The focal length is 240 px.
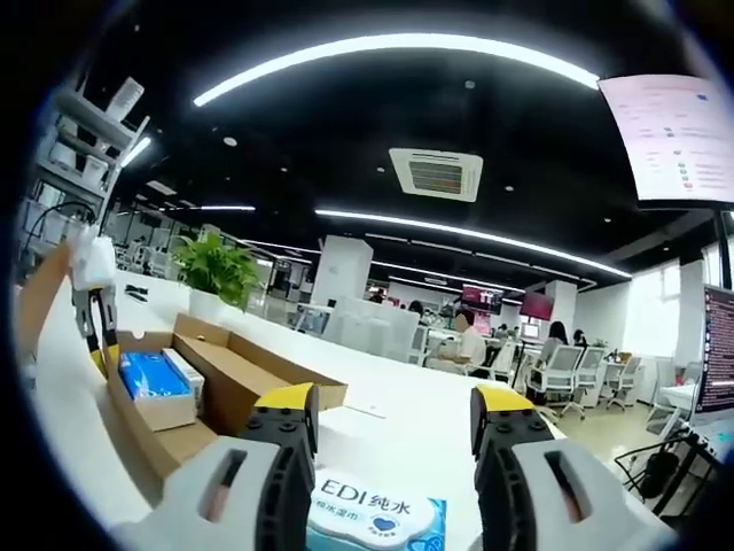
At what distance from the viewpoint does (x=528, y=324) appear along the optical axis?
2.950 m

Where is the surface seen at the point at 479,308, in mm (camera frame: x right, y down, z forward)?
(1315, 398, 3225)

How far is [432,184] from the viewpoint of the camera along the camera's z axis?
2.602 metres

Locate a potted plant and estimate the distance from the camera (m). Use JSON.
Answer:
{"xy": [218, 264], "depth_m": 0.676}

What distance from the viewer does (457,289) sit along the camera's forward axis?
14.588ft

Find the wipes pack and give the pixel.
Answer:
(376,517)

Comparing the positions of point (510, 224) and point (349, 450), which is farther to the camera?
point (510, 224)

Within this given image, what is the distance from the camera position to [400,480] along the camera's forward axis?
24.7cm

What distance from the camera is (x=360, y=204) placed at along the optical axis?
3.687 m

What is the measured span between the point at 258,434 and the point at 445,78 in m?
2.122

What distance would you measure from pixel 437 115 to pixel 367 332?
6.191 feet

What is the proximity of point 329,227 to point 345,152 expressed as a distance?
2.207 m

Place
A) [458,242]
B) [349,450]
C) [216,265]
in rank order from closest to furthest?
[349,450], [216,265], [458,242]

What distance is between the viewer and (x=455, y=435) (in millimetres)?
410

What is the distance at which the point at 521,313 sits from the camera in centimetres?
293.3

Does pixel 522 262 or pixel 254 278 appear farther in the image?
pixel 522 262

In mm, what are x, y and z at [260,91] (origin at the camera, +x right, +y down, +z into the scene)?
(-1260, -1890, 1619)

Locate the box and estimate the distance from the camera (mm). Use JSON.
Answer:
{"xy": [218, 373], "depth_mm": 252}

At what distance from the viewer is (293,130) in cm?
222.2

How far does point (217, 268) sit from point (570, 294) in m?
5.832
